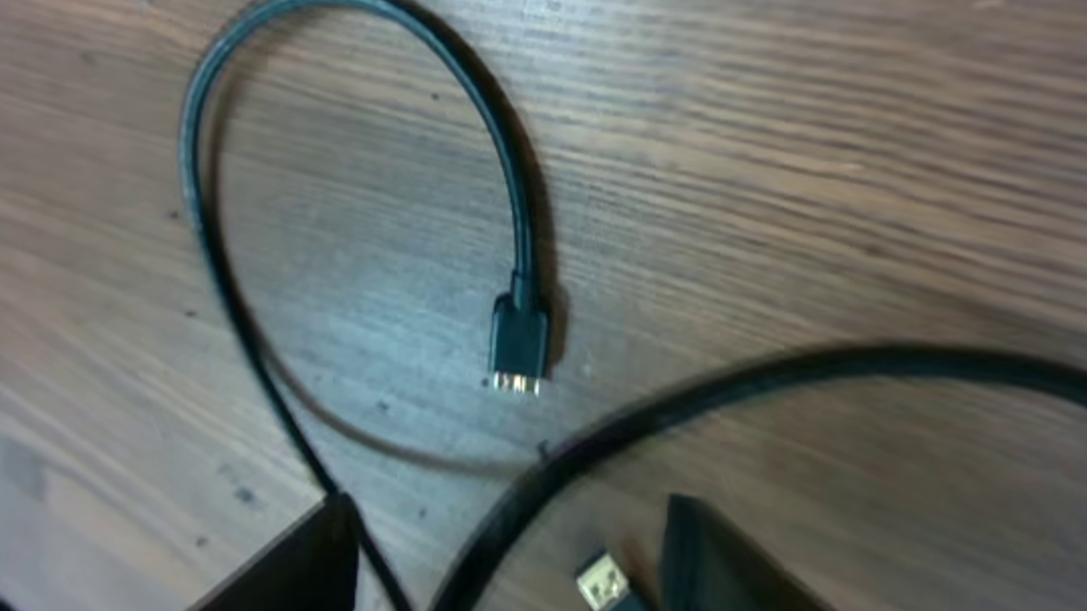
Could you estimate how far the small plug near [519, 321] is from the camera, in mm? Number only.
165
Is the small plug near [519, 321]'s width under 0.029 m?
yes
